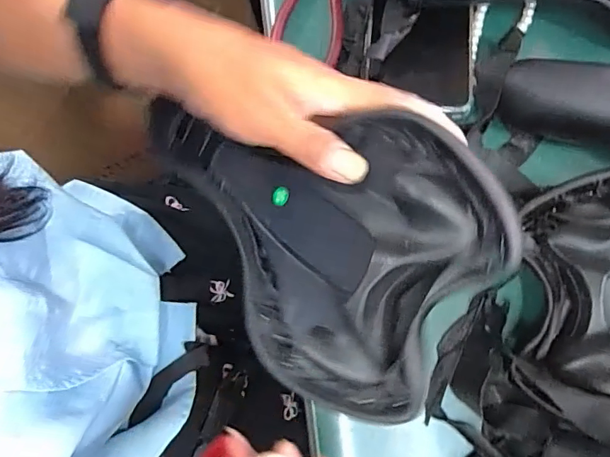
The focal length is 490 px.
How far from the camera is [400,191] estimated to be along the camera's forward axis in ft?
0.723

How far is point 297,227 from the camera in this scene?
0.277 m

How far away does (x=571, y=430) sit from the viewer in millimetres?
303

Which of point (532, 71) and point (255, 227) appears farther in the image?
point (532, 71)

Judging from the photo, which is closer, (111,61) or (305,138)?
(305,138)

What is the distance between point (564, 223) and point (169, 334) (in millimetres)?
373

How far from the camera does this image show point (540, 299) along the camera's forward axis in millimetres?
324

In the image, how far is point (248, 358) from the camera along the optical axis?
0.514 m

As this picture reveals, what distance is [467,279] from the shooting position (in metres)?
0.219

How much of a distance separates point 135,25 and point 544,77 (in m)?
0.258

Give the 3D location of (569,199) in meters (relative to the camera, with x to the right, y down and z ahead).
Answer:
(0.163, -0.018, 0.292)

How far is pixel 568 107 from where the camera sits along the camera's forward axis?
318 millimetres

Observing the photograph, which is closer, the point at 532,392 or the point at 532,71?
the point at 532,392

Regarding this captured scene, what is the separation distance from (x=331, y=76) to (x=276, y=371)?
0.160 metres

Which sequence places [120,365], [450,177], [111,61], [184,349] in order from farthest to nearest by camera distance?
[184,349] → [120,365] → [111,61] → [450,177]

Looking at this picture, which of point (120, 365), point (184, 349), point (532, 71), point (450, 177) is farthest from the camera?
point (184, 349)

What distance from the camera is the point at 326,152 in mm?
244

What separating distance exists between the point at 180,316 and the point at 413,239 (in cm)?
33.7

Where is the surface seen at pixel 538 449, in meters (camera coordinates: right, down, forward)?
(0.144, 0.136, 0.293)

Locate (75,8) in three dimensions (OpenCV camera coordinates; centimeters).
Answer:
(-12.1, -11.6, 26.6)

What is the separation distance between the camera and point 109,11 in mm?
262

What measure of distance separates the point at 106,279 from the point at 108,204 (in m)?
0.098

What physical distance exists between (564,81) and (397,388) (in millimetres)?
234
